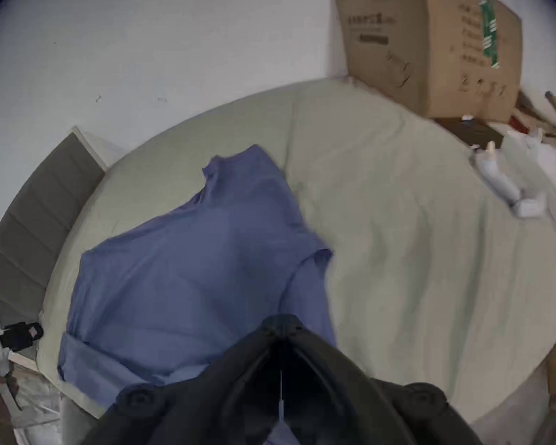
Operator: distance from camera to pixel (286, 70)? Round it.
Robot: 79 cm
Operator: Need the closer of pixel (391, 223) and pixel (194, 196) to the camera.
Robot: pixel (391, 223)
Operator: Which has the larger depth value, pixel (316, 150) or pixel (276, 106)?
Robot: pixel (276, 106)
